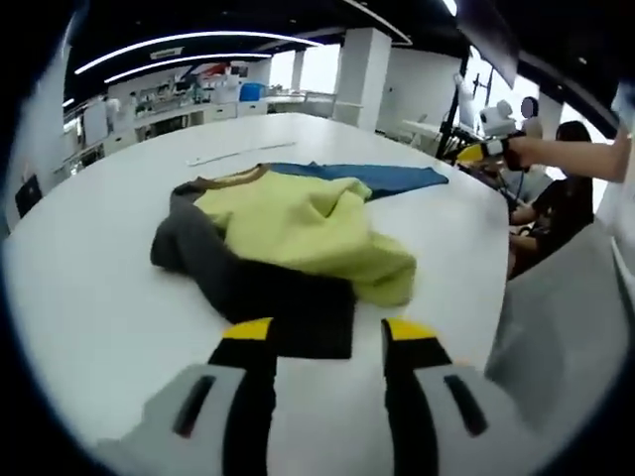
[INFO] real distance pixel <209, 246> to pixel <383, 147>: 63.2 centimeters
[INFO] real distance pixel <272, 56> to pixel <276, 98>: 451.2 centimeters
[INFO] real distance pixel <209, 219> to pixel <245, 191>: 12.4 centimeters
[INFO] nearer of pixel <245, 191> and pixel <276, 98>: Pixel <245, 191>
